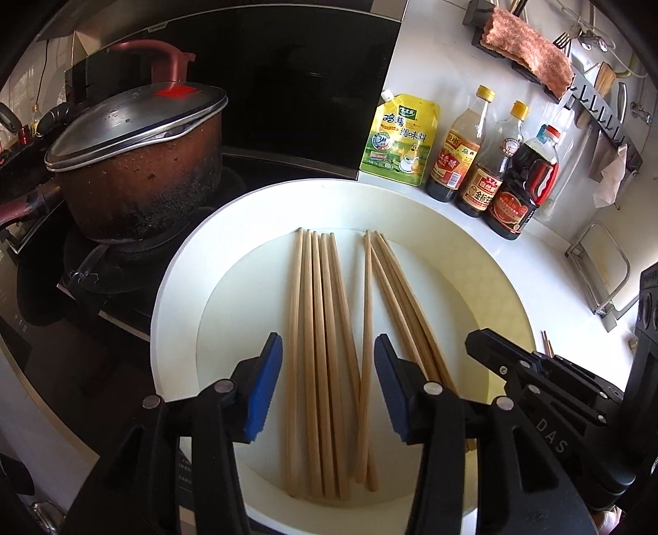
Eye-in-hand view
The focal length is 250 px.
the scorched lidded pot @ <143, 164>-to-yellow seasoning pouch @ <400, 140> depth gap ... 279 mm
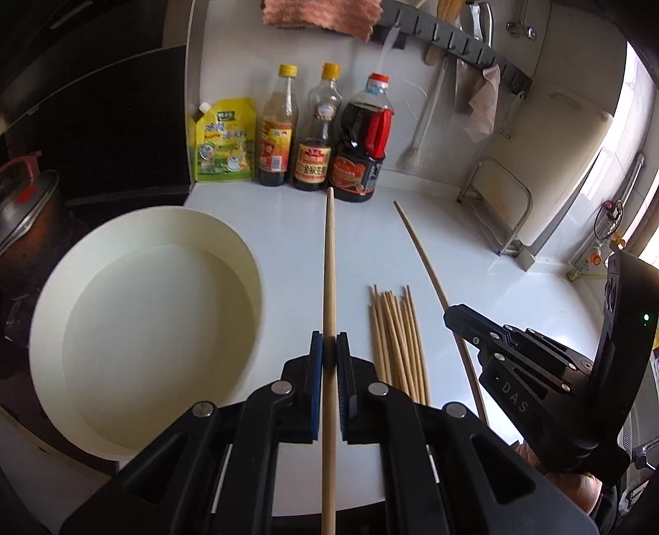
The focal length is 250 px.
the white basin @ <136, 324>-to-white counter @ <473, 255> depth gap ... 243 mm
